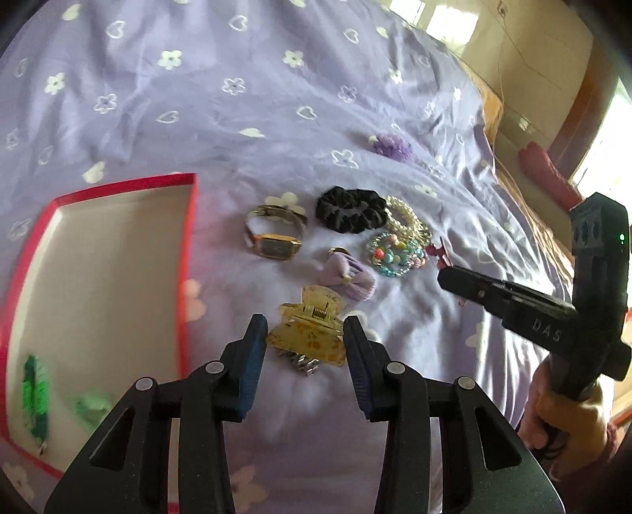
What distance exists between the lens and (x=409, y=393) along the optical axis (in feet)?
0.206

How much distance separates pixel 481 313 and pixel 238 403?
0.831 ft

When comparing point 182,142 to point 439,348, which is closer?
point 439,348

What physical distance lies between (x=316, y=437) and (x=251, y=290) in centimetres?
12.2

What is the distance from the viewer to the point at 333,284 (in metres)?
0.209

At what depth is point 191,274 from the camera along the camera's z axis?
18.8cm

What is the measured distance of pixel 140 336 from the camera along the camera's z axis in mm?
145

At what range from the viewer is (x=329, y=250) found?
0.236 m

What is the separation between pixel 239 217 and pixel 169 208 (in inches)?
2.99

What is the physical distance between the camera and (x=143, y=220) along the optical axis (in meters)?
0.207

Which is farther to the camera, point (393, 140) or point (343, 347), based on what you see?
point (393, 140)

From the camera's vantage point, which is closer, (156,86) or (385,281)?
(385,281)

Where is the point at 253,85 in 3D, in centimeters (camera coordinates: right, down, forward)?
(-9.7, -32.9, 36.7)

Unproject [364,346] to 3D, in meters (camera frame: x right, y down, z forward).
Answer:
(0.024, 0.035, 0.091)

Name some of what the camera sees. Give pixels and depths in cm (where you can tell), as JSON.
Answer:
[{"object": "pearl bracelet", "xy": [409, 222]}, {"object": "coloured bead bracelet", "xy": [395, 255]}, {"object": "purple bedspread", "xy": [198, 99], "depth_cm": 32.4}, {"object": "black scrunchie", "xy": [352, 210], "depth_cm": 25.2}, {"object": "box", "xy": [119, 253], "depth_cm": 18.2}, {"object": "lilac bow", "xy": [348, 277], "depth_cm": 20.4}]

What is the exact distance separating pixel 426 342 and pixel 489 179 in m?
0.717

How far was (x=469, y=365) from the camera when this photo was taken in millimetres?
168

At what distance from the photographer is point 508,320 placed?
98 mm
